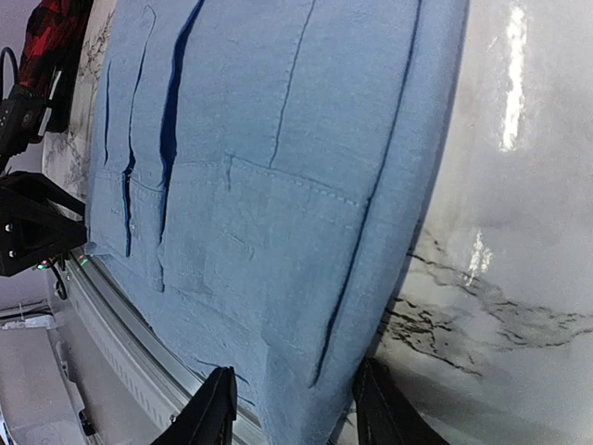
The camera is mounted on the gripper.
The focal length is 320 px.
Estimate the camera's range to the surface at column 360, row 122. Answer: Approx. 8.0 centimetres
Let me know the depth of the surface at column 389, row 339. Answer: Approx. 9.0 centimetres
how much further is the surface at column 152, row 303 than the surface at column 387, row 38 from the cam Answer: Approx. 10.2 centimetres
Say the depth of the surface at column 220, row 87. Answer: Approx. 11.6 centimetres
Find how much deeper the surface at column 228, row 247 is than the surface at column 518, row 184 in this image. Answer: Approx. 4.9 centimetres
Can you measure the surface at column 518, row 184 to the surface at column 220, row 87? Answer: Approx. 10.8 centimetres
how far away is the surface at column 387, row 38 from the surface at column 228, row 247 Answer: Approx. 8.6 centimetres
